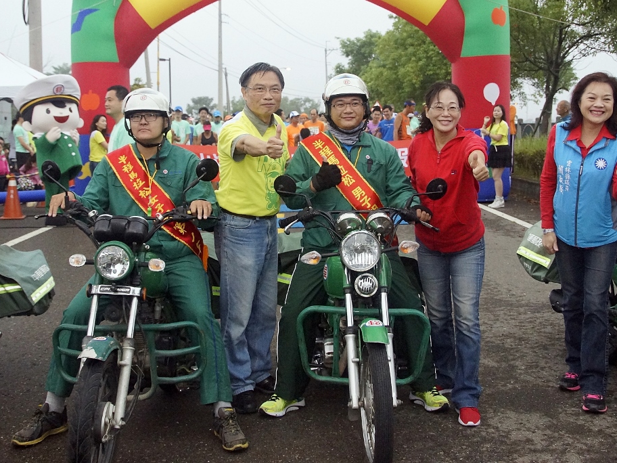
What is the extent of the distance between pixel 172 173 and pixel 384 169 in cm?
121

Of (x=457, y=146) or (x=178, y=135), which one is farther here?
(x=178, y=135)

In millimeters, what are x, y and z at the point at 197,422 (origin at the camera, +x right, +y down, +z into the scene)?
(-632, 1085, 4091)

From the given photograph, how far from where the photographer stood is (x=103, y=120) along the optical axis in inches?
465

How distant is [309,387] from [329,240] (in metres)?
1.09

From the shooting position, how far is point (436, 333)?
14.1 ft

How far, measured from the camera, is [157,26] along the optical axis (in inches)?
495

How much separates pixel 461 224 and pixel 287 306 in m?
1.08

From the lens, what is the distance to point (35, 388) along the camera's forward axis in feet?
15.1

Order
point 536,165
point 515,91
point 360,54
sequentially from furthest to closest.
point 360,54
point 515,91
point 536,165

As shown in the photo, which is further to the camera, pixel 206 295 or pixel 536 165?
pixel 536 165

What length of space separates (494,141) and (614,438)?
930 centimetres

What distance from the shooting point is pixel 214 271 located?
445cm

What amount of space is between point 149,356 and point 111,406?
1.29 ft

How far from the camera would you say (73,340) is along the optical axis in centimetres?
370

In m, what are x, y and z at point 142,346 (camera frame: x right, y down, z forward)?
(-0.85, 0.59, 3.69)

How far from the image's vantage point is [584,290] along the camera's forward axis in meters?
4.16

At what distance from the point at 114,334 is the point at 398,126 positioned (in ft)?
43.3

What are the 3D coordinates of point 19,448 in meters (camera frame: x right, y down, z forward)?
(-1.49, 1.12, 3.74)

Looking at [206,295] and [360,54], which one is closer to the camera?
[206,295]

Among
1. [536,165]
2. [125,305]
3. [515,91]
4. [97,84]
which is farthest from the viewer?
[515,91]

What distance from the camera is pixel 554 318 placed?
232 inches

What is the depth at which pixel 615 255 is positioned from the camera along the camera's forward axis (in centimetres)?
412
